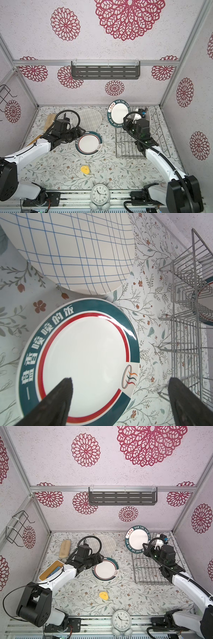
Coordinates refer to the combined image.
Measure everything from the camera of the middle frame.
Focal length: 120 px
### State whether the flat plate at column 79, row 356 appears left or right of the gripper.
left

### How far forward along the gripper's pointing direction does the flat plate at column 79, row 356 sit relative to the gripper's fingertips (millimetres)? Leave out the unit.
90

